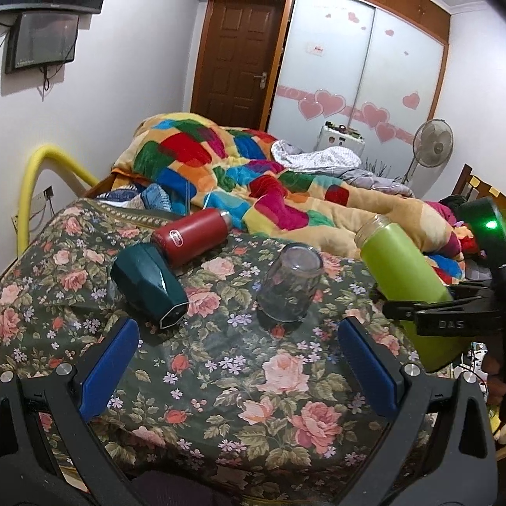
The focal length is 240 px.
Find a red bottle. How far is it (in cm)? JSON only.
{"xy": [182, 239], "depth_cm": 31.4}
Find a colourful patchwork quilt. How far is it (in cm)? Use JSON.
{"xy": [213, 166], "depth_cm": 75.2}
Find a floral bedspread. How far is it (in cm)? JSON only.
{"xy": [234, 399], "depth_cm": 21.6}
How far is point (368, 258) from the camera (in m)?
0.239
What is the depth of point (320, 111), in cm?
173.9
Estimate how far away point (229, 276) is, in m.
0.346
